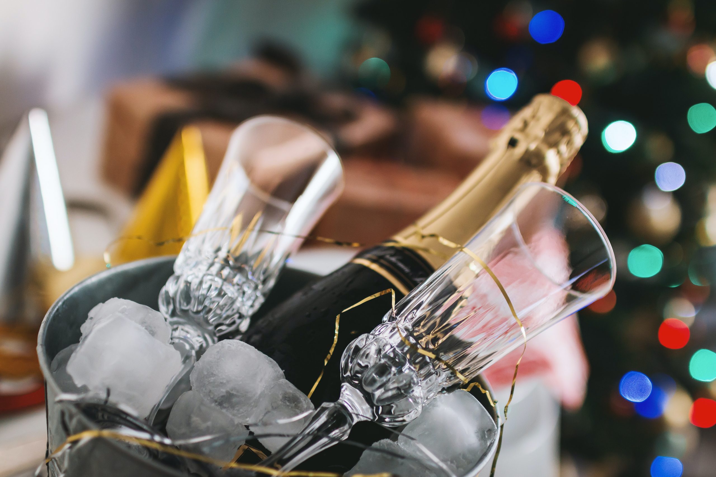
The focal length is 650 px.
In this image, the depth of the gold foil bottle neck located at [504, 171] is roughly 39.0 cm.
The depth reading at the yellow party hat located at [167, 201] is 45.4 cm.
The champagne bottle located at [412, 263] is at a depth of 39.5 cm.
